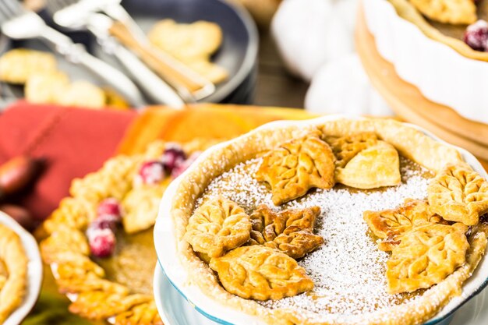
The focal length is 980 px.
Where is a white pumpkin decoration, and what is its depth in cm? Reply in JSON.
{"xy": [344, 90], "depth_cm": 73.1}
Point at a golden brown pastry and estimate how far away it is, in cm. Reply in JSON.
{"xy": [260, 273], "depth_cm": 44.9}
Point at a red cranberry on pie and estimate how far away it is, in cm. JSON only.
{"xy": [102, 243], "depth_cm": 56.2}
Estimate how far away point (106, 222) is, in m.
0.574
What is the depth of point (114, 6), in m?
0.863
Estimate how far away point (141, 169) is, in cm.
60.5
